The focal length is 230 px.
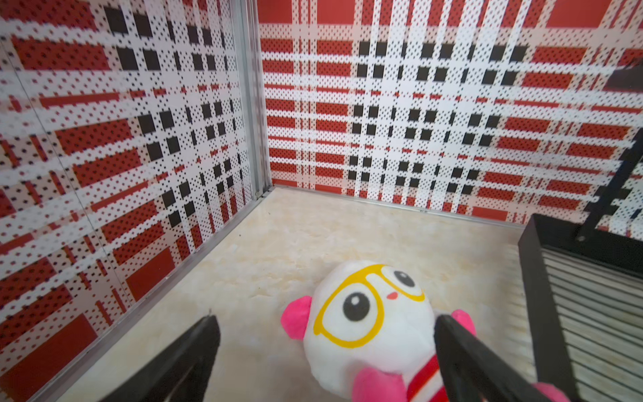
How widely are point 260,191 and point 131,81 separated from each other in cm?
32.5

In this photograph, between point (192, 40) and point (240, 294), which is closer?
point (240, 294)

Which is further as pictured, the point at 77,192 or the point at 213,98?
the point at 213,98

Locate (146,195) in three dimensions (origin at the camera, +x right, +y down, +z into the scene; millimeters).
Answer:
(-237, -7, 311)

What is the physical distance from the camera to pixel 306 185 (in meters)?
0.573

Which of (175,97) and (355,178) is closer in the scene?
(175,97)

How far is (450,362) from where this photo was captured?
0.083 meters

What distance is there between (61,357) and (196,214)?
0.214 meters

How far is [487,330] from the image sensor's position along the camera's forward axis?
24.9cm

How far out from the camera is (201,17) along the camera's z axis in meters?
0.348

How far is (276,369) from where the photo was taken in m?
0.213

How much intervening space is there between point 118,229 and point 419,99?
50.6 centimetres

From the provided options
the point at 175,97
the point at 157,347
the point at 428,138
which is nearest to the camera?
the point at 157,347

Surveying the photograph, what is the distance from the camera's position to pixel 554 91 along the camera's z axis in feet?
1.213

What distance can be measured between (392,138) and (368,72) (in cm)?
13.1

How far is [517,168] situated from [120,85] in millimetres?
644

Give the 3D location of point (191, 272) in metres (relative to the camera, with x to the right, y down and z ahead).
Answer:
(-0.176, 0.091, 0.311)

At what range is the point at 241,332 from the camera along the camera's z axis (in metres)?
0.243

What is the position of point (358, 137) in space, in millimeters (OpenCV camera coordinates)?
(82, -128, 489)

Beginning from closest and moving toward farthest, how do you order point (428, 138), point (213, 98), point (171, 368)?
point (171, 368)
point (213, 98)
point (428, 138)

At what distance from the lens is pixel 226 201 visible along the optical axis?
1.579 feet

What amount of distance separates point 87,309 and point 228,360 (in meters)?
0.182

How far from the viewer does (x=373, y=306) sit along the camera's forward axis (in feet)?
0.580
